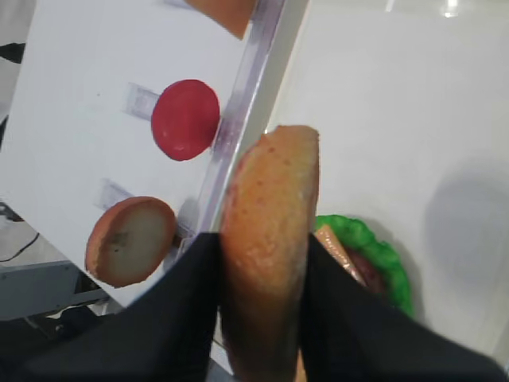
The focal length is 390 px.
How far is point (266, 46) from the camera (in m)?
0.37
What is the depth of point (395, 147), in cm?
31.5
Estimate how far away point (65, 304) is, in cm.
110.6
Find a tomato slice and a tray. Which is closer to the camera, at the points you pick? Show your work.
Tomato slice: pixel (184, 119), depth ~ 36.3 cm
Tray: pixel (374, 119), depth ~ 32.6 cm
Comparison: 32.6 < 36.3
Closer: tray
